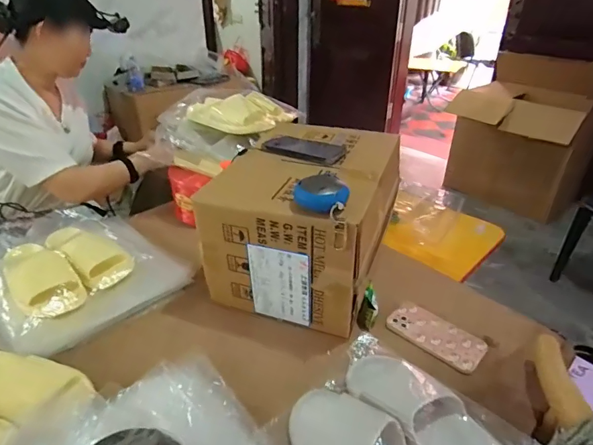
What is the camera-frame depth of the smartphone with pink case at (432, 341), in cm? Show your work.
Opposite edges: (394, 310), (480, 362)
Actual span parallel to the image plane ≈ 17.8 cm
Apparent span = sqrt((480 - 394)^2 + (362 - 310)^2) = 100 px
Focal length ≈ 400 px
Distance = focal length * actual span / apparent span = 400 * 17.8 / 100 = 71.2 cm
